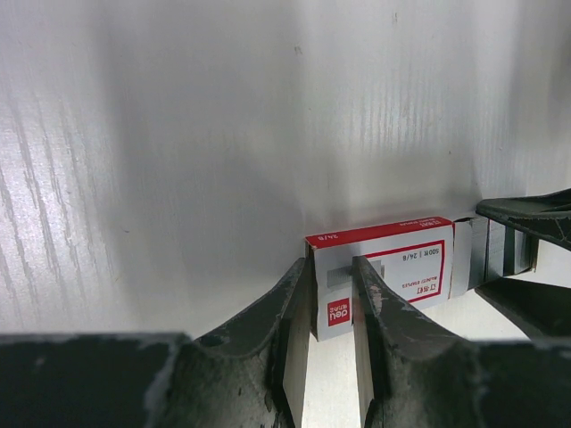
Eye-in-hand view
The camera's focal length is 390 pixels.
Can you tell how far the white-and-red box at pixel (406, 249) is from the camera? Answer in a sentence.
Looking through the camera, the white-and-red box is about 161 millimetres away.
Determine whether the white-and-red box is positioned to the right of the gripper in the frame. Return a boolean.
True
